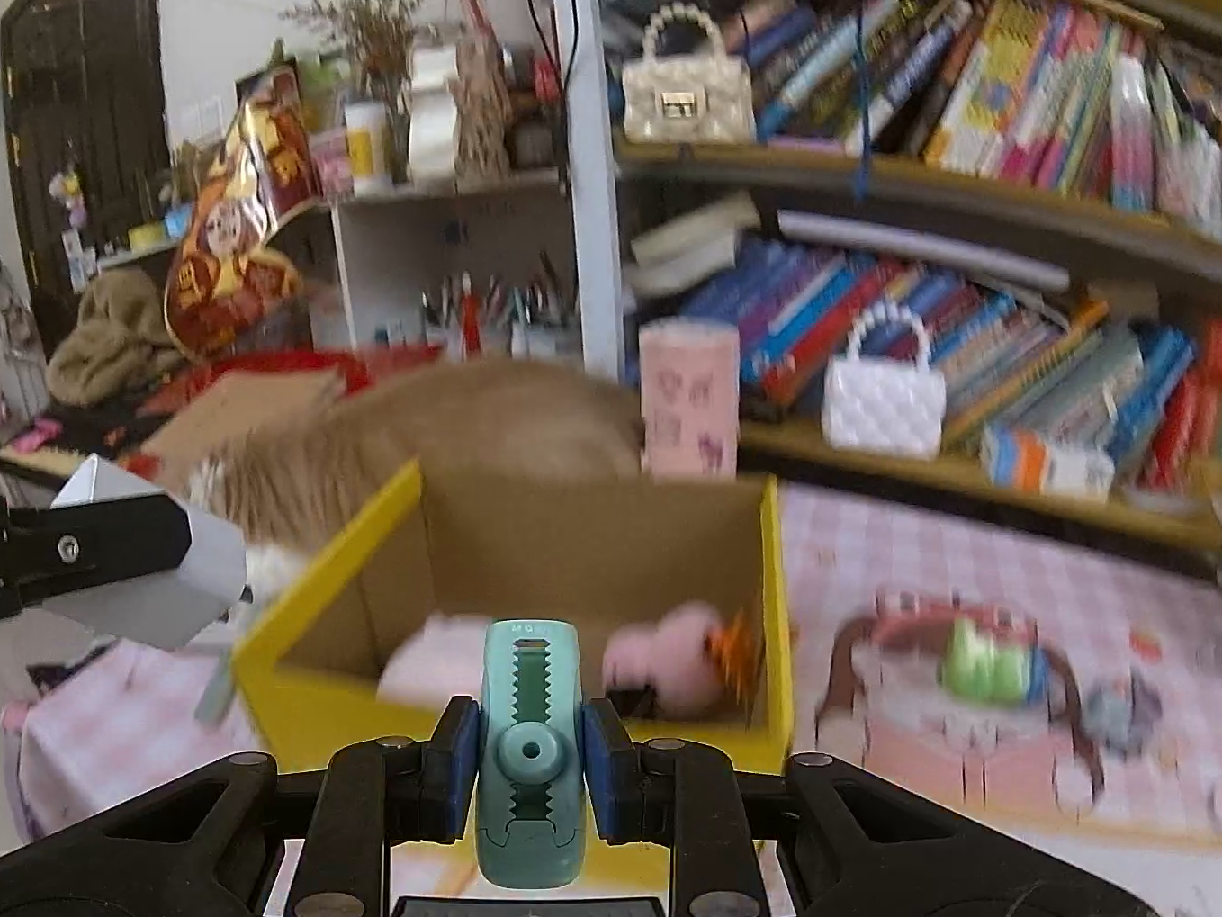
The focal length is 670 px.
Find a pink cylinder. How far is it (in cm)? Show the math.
Position in the image: (690, 398)
Edge pixels: (641, 399), (739, 399)
Apparent size = 739 - 641 = 98 px
Real size ~ 8.5 cm
Depth = focal length * real size / apparent size = 670 * 8.5 / 98 = 58.1 cm
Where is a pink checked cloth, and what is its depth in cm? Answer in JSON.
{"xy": [1001, 812], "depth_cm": 28.8}
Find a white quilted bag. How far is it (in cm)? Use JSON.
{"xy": [884, 407], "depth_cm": 57.2}
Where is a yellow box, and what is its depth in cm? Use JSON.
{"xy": [776, 605], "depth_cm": 28.9}
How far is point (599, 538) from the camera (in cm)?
43.6
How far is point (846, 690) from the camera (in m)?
0.39
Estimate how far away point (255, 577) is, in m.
0.51
